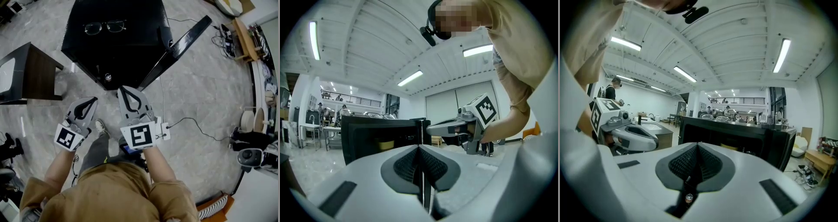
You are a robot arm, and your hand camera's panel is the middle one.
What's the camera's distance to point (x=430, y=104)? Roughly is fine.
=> 149 inches
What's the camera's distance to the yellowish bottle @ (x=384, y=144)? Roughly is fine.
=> 14 inches
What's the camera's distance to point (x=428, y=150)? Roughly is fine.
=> 3 inches
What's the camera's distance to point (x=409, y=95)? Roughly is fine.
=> 166 inches
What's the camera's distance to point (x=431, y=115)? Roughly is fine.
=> 148 inches
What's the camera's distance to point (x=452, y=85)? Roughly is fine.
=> 113 inches
